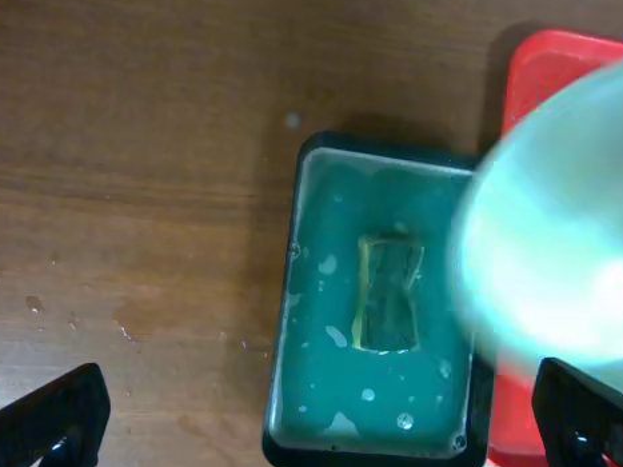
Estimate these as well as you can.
The sponge at 388,296 lies at roughly 36.6 centimetres from the camera.
Of point 54,328 and point 70,399, the one farther from the camera is point 54,328.
The distance separating point 326,298 and point 70,399 is roughly 30.0 centimetres.
The sponge at 388,296 lies at a distance from point 242,438 of about 17.4 centimetres.
From where the picture was taken, point 326,298 is about 37.7 centimetres away.
Point 483,35 and point 54,328 sit about 46.6 centimetres from each other.
